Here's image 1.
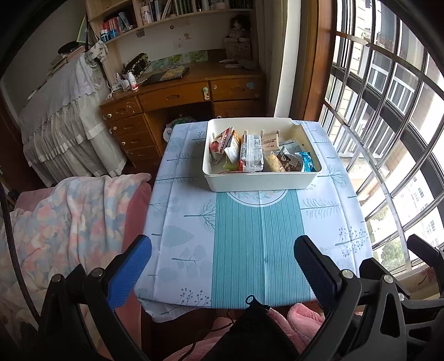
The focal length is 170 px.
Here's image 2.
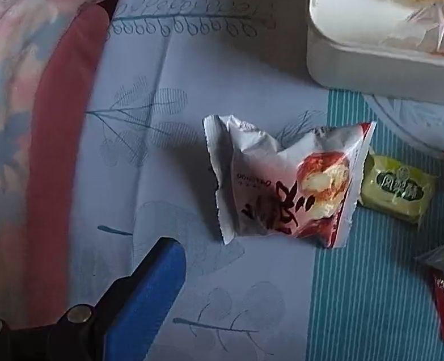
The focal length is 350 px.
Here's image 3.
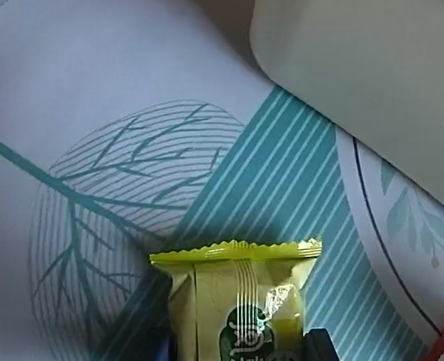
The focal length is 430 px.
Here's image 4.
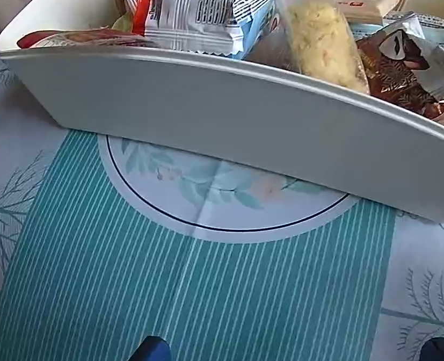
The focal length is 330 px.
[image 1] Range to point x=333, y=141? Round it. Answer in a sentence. Point x=333, y=141 is at a depth of 91 centimeters.
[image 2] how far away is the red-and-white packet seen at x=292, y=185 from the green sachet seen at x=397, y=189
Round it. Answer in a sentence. Between the green sachet seen at x=397, y=189 and the red-and-white packet seen at x=292, y=185, the distance is 9 centimeters.
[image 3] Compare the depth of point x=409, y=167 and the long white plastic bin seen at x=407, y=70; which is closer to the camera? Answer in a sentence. Comparing point x=409, y=167 and the long white plastic bin seen at x=407, y=70, the smaller distance from the camera belongs to the long white plastic bin seen at x=407, y=70.
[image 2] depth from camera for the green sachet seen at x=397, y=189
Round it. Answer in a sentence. The green sachet seen at x=397, y=189 appears at a camera distance of 22 centimeters.
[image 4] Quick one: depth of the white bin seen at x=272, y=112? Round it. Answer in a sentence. The z-distance from the camera to the white bin seen at x=272, y=112 is 14 centimeters.
